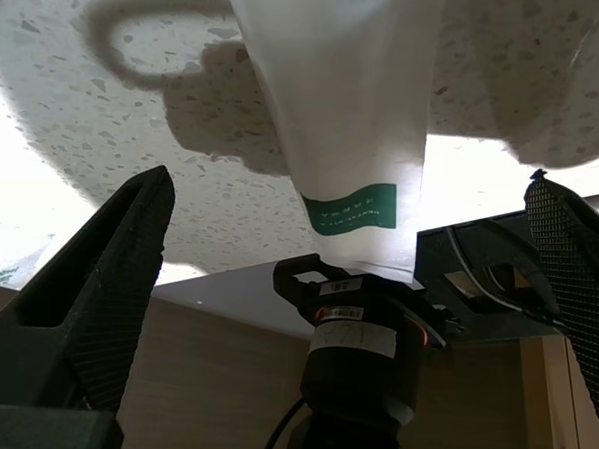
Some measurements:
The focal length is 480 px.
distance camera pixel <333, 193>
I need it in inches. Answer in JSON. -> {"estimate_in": 5.1}
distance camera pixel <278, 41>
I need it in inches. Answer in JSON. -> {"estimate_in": 3.2}
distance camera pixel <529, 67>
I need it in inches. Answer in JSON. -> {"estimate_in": 3.8}
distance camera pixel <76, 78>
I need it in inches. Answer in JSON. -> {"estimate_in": 4.5}
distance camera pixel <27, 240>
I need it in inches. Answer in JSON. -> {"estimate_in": 8.8}
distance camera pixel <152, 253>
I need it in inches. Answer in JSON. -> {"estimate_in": 4.5}
